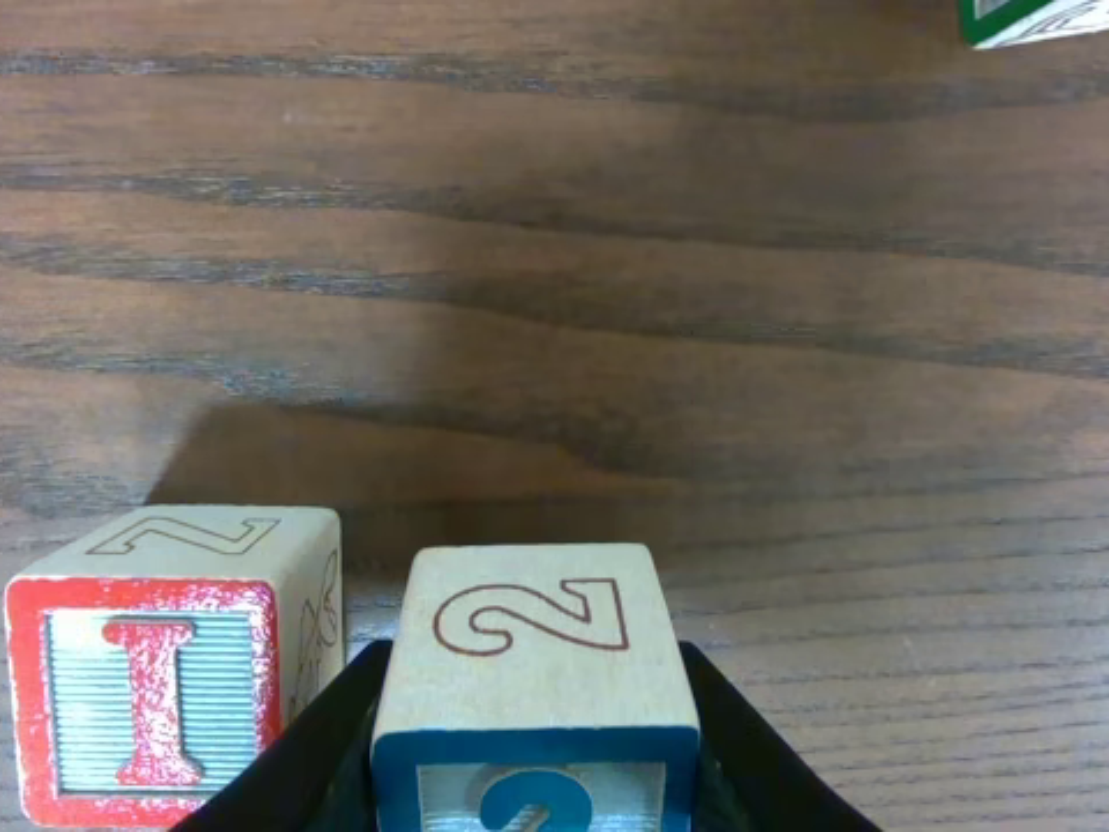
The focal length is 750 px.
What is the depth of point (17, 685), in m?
0.08
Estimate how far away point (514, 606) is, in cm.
8.5
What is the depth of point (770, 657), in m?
0.12
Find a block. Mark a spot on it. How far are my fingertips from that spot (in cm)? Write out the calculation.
Where the fingertips would meet: pixel (518, 682), depth ≈ 9.5 cm
Block: pixel (537, 724), depth ≈ 6.9 cm
Forward = object depth - fingertip depth = 6.9 - 9.5 = -2.6 cm
Right of the fingertips ≈ 0.2 cm
Down from the fingertips ≈ -0.5 cm
Straight-line distance = √(forward² + right² + down²) = √((-2.6)² + 0.2² + (-0.5)²) = 2.7 cm
